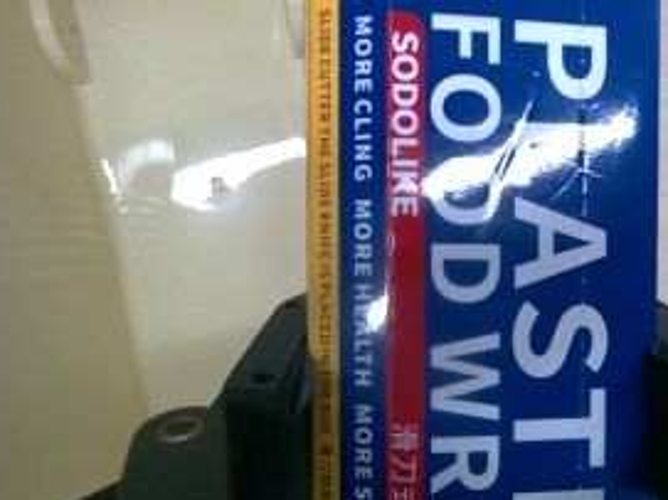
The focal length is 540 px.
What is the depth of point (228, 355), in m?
0.347
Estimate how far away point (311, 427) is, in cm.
8.0
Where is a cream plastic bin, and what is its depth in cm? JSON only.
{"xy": [99, 116], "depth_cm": 32.2}
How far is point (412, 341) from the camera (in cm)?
8.1
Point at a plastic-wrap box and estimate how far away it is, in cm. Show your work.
Pixel: (484, 102)
Opposite edges: (311, 295), (654, 295)
Size in pixels = 654 − 311 = 343 px
True size ≈ 5.4 cm
Distance from the camera = focal length × true size / size in pixels = 540 × 5.4 / 343 = 8.5 cm
